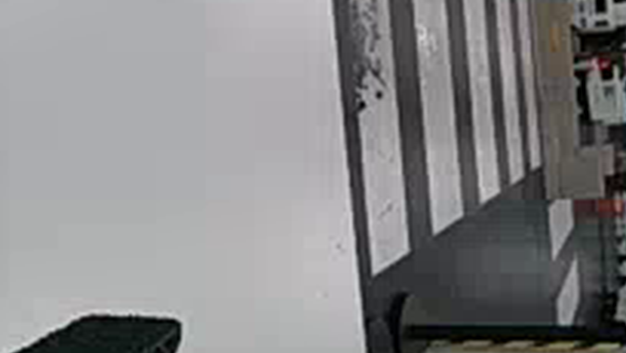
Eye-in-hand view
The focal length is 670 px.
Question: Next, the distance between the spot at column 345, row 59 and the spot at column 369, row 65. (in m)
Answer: 0.21m

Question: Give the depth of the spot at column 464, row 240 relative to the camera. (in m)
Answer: 3.64m

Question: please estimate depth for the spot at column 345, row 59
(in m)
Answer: 2.39m

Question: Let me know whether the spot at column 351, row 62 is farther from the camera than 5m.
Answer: no

